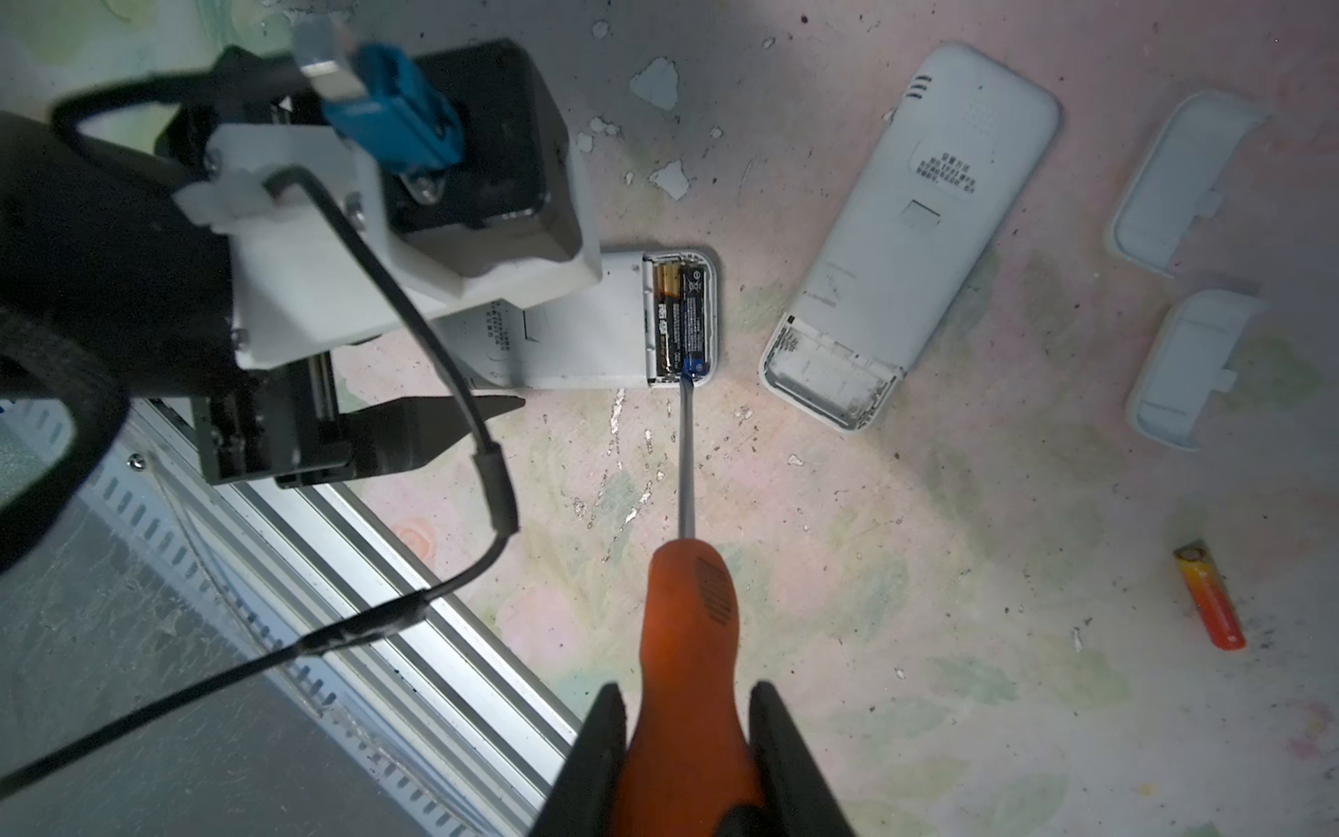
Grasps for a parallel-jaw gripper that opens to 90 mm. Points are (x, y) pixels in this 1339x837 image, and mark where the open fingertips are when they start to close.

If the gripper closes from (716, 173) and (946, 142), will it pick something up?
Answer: No

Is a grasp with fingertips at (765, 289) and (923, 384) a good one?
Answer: Yes

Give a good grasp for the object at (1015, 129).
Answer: [[809, 210], [973, 307]]

